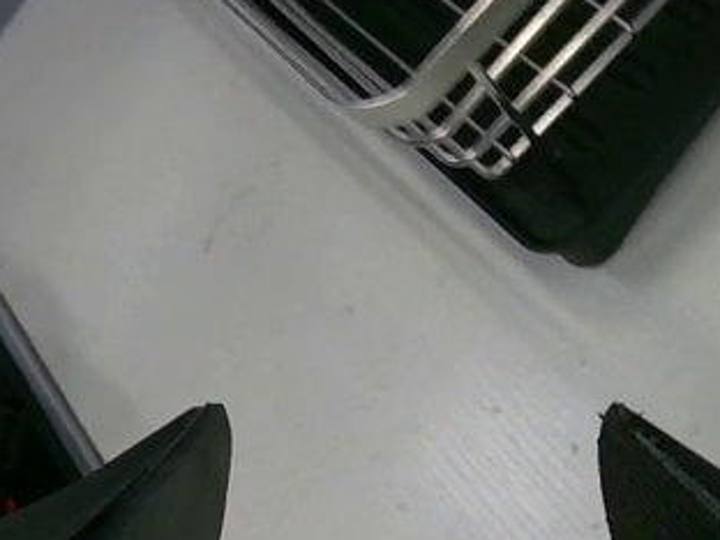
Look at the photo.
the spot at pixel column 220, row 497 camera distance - 14.5 cm
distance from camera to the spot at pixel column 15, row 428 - 47.4 cm
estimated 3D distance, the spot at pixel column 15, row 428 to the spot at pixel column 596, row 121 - 33.3 cm
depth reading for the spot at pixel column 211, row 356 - 44.4 cm
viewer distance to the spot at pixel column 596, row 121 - 31.5 cm
